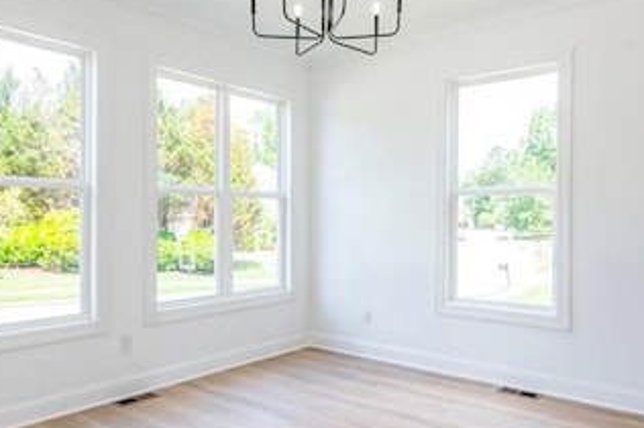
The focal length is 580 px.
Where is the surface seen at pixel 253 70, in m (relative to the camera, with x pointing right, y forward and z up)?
(-0.56, 4.85, 1.21)

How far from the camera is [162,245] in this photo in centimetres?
427

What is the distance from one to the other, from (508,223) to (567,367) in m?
1.09

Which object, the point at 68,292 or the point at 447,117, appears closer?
the point at 68,292

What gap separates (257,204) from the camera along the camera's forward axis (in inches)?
200

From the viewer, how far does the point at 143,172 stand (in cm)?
407

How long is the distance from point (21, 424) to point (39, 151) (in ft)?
5.31

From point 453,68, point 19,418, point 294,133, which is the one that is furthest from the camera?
point 294,133

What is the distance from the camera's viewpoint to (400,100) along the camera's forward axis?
15.5ft

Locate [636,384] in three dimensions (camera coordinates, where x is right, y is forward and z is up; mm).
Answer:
(1974, 3531, -1062)

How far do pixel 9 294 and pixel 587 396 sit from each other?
366 centimetres

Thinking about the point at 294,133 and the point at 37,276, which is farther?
the point at 294,133

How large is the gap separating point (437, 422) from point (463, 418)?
0.60 ft

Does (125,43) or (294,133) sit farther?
(294,133)

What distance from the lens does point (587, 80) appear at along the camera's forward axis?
12.2ft

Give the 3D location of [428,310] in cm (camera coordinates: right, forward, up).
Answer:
(86, 454, -77)

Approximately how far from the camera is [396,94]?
475 centimetres

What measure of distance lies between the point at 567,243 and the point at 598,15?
151 centimetres

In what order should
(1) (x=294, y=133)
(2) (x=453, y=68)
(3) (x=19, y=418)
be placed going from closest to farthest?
(3) (x=19, y=418), (2) (x=453, y=68), (1) (x=294, y=133)

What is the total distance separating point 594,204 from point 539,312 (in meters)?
0.85

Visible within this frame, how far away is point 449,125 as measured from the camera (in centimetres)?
449

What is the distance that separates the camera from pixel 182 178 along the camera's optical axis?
4431 millimetres

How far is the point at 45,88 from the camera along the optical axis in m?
3.67
